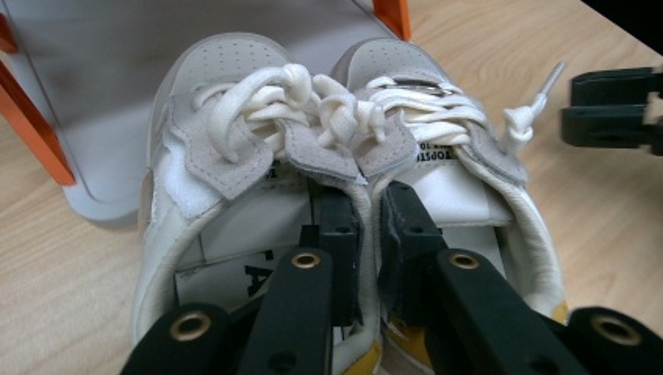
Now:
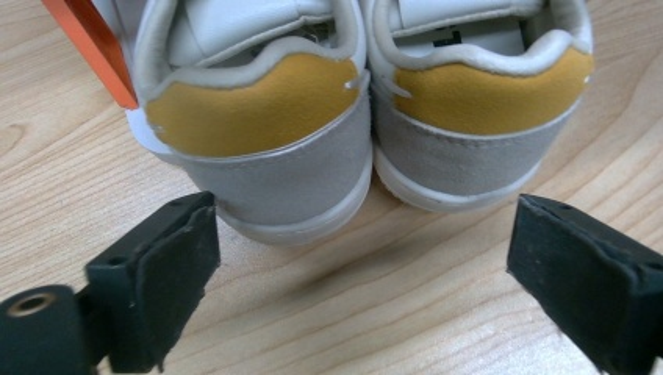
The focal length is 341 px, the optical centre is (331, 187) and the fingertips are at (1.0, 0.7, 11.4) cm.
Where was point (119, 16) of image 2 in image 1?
[53, 110]
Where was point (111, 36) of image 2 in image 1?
[48, 127]
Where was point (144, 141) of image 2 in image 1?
[82, 211]
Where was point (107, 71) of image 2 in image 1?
[48, 155]
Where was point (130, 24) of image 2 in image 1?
[62, 117]
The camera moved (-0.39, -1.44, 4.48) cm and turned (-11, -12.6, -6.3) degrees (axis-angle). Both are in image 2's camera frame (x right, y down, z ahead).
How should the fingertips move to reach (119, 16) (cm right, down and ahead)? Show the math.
In image 1: (53, 110)
Lens distortion: small
With the camera's turn undone = (53, 110) rotated by (11, 12.6, 6.3) degrees = (159, 28)
Parallax in x = 159 - 119 = 40 px
Pixels from centre = 159 - 331 = -172 px
Depth = (focal length * move right - pixels from centre * move ahead) / parallax = (341 * (-0.39) - (-172) * 4.48) / 40 = (-132.99 - (-770.56)) / 40 = 637.57 / 40 = 15.9 cm
Right of the camera ≈ -10.0 cm
Down from the camera ≈ -8.1 cm
Offset = (right, down, depth) - fingertips = (-10.0, -8.1, 15.9) - (1.0, 0.7, 11.4) = (-11.0, -8.8, 4.5) cm
Between the fingers? no
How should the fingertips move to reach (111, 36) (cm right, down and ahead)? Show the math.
In image 1: (48, 127)
Lens distortion: small
With the camera's turn undone = (48, 127) rotated by (11, 12.6, 6.3) degrees = (155, 45)
Parallax in x = 155 - 111 = 44 px
Pixels from centre = 155 - 331 = -176 px
Depth = (focal length * move right - pixels from centre * move ahead) / parallax = (341 * (-0.39) - (-176) * 4.48) / 44 = (-132.99 - (-788.48)) / 44 = 655.49 / 44 = 14.9 cm
Right of the camera = (x - centre x) * depth / focal length = (111 - 331) * 14.9 / 341 = -9.6 cm
Down from the camera = (y - centre y) * depth / focal length = (36 - 187) * 14.9 / 341 = -6.6 cm
Offset = (right, down, depth) - fingertips = (-9.6, -6.6, 14.9) - (1.0, 0.7, 11.4) = (-10.6, -7.3, 3.5) cm
Between the fingers? no
